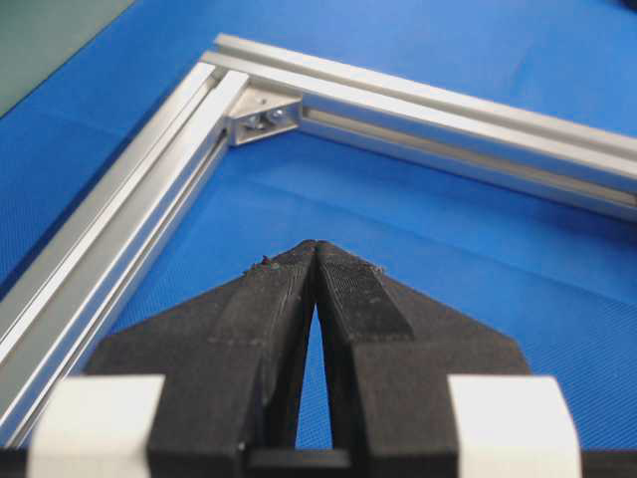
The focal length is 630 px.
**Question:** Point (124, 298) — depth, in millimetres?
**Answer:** Depth: 250 mm.

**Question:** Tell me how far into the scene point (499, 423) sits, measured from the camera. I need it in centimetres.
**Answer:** 6.3 cm, roughly.

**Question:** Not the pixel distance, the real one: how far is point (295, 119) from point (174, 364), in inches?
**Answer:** Close to 10.4 in.

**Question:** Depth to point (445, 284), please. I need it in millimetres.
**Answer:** 273 mm or so.

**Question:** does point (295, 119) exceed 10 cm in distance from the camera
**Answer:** yes

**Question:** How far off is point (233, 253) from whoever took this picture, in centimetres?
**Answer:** It's roughly 27.6 cm from the lens.

